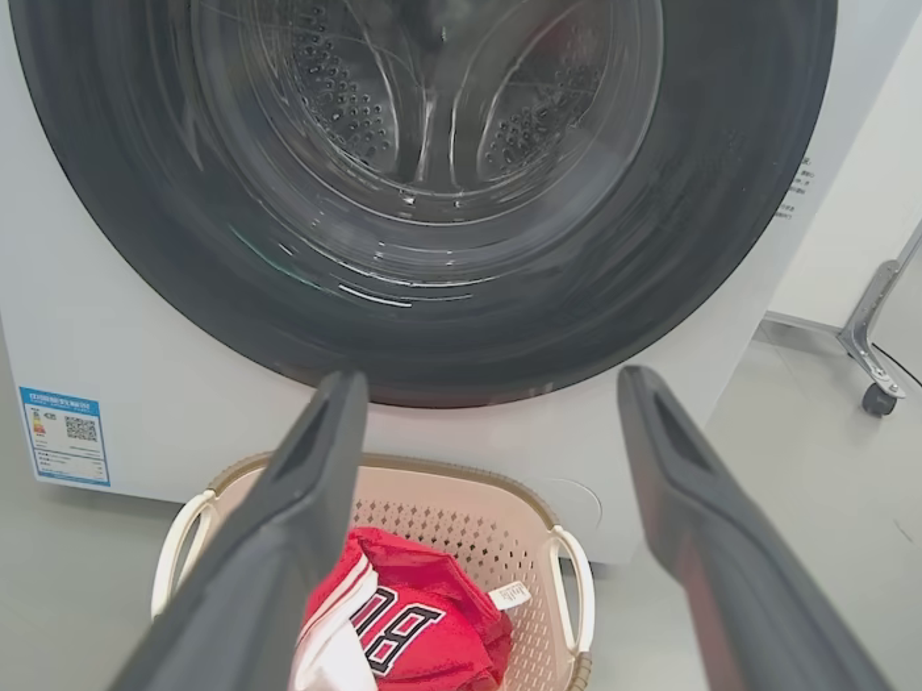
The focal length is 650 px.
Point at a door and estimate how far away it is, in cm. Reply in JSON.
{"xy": [730, 144], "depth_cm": 38.0}
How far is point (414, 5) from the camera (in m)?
0.398
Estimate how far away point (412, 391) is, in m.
0.468
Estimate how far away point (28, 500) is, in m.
0.567
